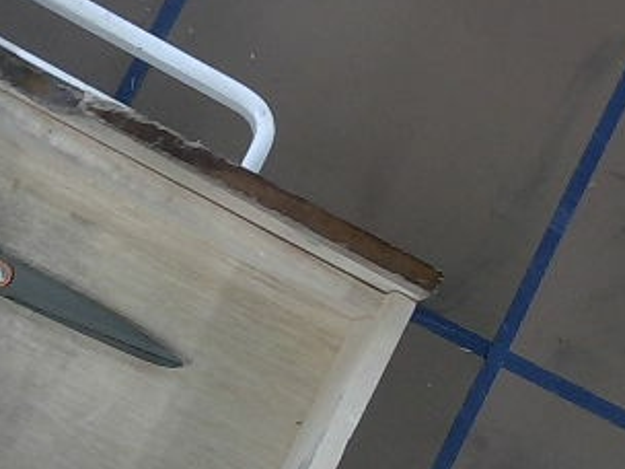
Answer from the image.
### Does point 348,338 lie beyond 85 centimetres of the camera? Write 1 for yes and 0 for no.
0

